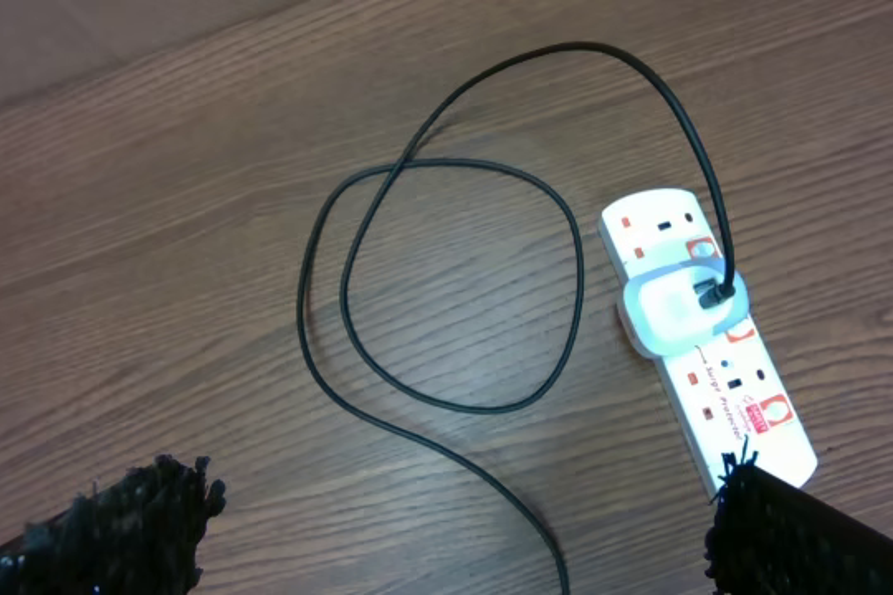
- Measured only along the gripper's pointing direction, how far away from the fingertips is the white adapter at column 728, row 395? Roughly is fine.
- The white adapter at column 728, row 395 is 20 centimetres ahead.
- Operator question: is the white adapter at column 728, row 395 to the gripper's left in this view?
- no
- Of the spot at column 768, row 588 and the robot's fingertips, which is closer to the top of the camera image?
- The robot's fingertips are nearer the top of the camera image than the spot at column 768, row 588.
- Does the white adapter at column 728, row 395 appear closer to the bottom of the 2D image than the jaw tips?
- No.
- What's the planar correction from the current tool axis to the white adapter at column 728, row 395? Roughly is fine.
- Move the gripper 16 centimetres to the right and 12 centimetres down.
